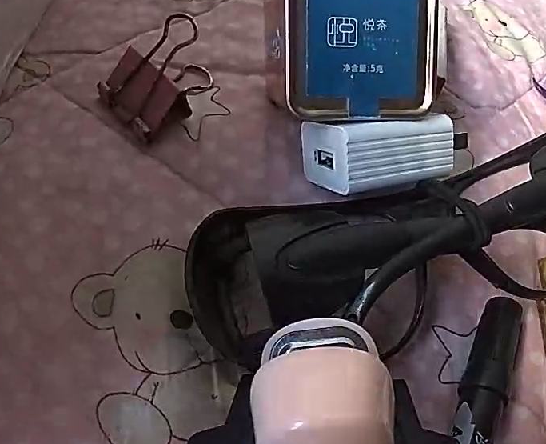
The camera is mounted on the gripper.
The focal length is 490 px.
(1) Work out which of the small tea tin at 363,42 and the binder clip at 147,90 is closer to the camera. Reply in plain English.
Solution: Measured from the camera, the closer of the small tea tin at 363,42 and the binder clip at 147,90 is the small tea tin.
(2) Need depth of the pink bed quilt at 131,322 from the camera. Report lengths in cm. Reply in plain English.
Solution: The pink bed quilt at 131,322 appears at a camera distance of 12.8 centimetres.
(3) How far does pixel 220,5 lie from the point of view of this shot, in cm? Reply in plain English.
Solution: From where the picture was taken, pixel 220,5 is about 21.2 centimetres away.
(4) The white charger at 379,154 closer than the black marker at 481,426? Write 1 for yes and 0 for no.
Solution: 0
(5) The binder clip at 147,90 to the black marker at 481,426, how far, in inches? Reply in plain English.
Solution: The Euclidean distance from the binder clip at 147,90 to the black marker at 481,426 measures 5.9 inches.
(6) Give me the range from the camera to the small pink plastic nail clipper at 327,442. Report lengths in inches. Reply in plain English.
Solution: The distance from the camera to the small pink plastic nail clipper at 327,442 is 2.8 inches.
